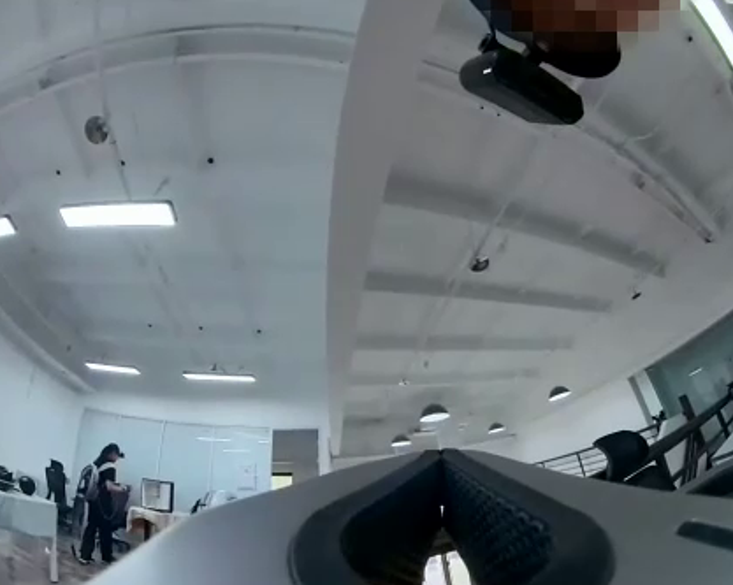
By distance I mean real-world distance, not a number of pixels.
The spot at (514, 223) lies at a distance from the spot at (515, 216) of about nine centimetres.
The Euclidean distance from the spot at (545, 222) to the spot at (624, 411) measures four hundred ninety-six centimetres.
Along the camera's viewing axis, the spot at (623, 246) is three hundred four centimetres out.
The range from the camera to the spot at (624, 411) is three hundred sixty-eight centimetres.
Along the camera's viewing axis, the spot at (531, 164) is two hundred thirty-one centimetres out.
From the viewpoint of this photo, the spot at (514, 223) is two hundred eighty-eight centimetres away.
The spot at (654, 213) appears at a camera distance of two hundred forty-six centimetres.
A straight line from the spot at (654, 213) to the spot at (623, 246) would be seventy-six centimetres long.
